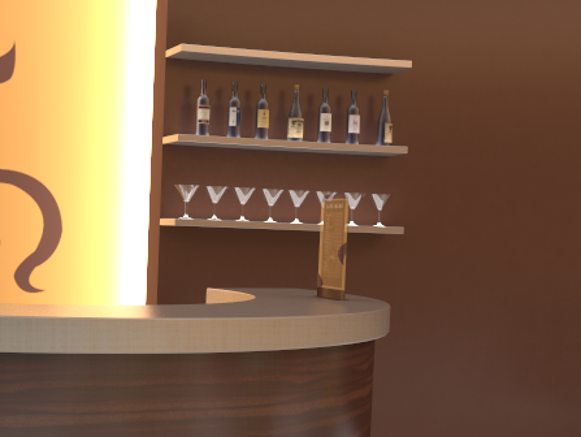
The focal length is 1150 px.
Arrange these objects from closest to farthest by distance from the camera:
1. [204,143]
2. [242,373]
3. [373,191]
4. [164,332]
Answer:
[164,332], [242,373], [204,143], [373,191]

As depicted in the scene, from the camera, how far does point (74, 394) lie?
10.3 ft

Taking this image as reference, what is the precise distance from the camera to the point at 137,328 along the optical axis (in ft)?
10.4

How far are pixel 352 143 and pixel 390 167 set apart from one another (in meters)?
0.33

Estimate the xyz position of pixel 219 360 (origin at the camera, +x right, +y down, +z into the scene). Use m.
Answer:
(-0.21, 0.42, 3.37)

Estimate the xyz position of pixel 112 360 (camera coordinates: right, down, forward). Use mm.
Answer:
(-498, 399, 3189)

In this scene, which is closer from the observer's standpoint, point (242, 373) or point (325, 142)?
point (242, 373)

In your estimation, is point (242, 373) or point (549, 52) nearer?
point (242, 373)

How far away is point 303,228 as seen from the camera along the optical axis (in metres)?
6.03

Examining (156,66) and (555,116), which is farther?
(555,116)

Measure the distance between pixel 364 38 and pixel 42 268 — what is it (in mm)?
2187

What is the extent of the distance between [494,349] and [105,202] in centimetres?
235

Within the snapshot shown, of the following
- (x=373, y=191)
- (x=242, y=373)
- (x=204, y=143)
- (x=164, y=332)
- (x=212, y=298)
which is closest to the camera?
(x=164, y=332)

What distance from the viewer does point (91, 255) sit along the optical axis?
21.6ft

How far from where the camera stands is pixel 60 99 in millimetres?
6492

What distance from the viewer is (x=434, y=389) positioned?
6.48 meters

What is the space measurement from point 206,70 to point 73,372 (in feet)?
10.5

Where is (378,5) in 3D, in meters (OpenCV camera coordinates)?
(0.47, -1.14, 6.41)

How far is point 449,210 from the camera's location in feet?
21.3

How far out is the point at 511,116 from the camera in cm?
657

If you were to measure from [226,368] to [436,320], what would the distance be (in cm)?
325

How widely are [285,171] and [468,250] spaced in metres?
1.13

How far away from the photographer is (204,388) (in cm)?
334
